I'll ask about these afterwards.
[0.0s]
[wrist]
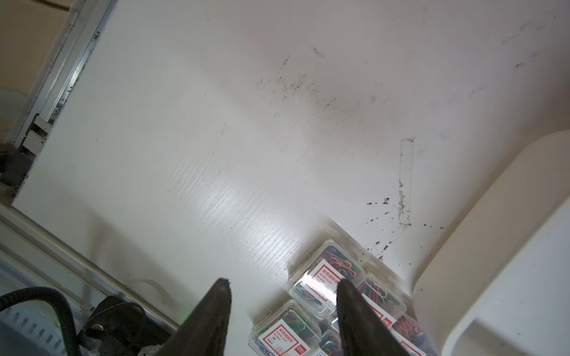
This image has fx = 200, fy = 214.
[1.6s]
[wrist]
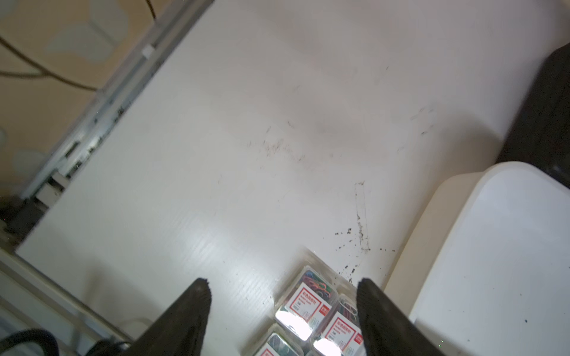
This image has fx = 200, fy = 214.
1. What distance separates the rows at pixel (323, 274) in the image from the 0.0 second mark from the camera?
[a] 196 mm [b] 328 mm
a
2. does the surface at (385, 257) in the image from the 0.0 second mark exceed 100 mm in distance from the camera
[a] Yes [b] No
a
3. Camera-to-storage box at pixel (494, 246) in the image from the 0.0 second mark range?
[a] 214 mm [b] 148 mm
b
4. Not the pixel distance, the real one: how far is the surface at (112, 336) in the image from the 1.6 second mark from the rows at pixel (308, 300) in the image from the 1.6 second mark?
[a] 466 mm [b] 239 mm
b
